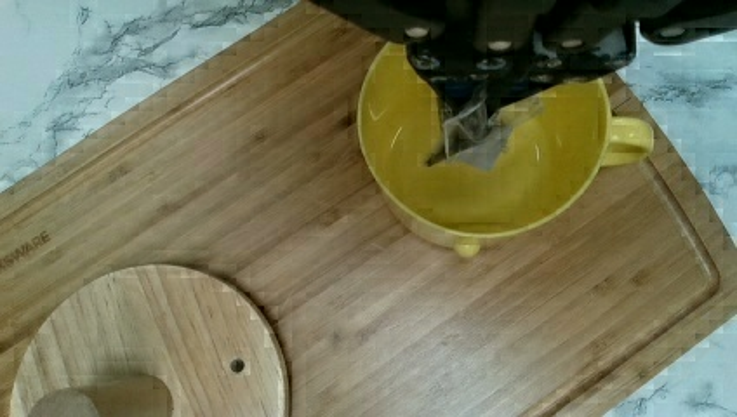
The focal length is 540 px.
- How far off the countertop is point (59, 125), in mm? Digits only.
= 0
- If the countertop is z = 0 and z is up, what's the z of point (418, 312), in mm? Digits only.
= 19
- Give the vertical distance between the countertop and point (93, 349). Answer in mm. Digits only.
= 45
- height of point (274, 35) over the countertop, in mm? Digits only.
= 19
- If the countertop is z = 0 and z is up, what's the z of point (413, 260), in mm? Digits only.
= 19
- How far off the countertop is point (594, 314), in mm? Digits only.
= 17
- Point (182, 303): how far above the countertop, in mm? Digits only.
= 45
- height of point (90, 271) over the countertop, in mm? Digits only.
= 21
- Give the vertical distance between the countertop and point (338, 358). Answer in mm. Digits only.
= 19
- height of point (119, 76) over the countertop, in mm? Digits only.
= 0
